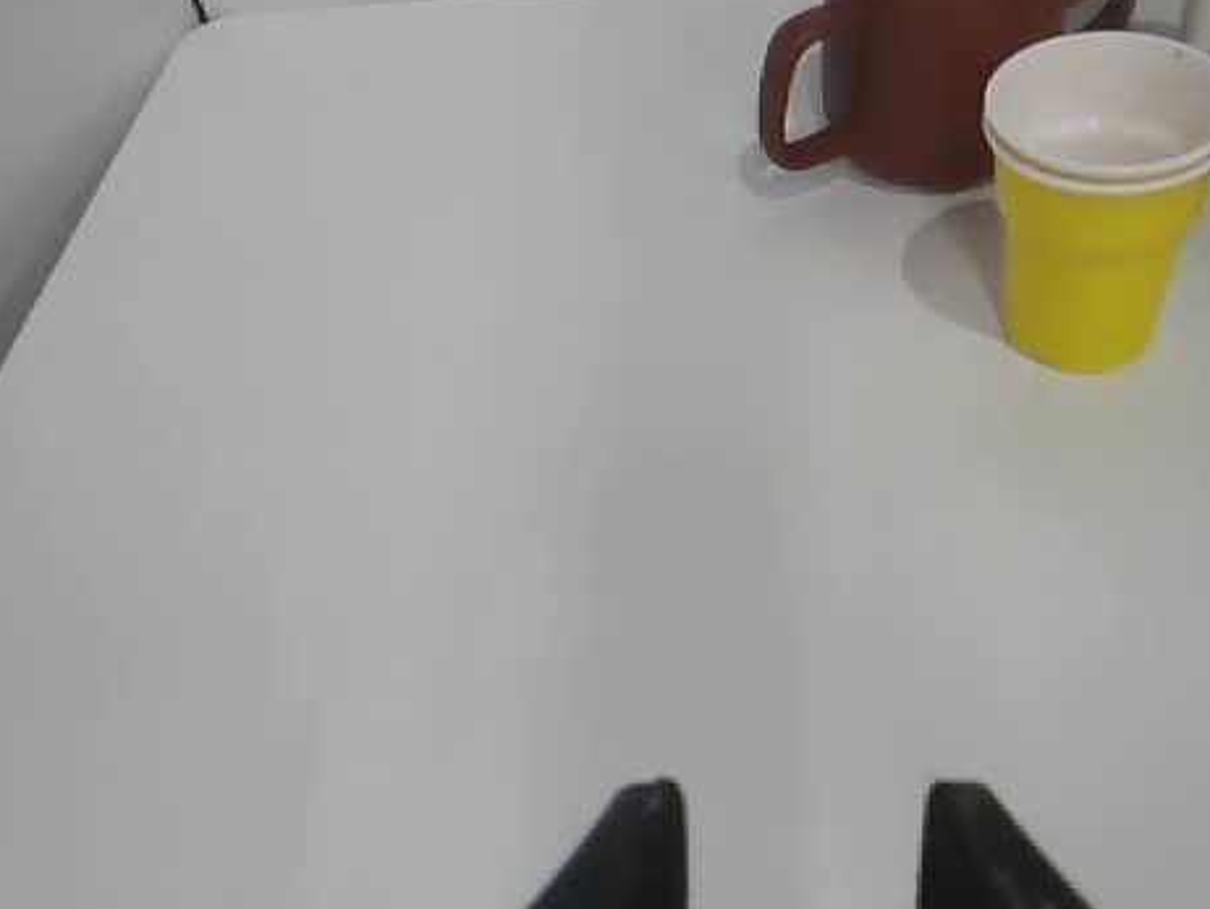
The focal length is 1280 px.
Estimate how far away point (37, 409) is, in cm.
43.1
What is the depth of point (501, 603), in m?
0.364
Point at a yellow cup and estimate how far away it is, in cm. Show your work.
Location: (1106, 195)
Opposite edges: (1111, 32), (1111, 368)
Size in pixels = 368 - 32 = 336 px
Physical size ≈ 10.1 cm
Depth = focal length · physical size / size in pixels = 1280 · 10.1 / 336 = 38.5 cm
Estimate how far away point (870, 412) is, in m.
0.407
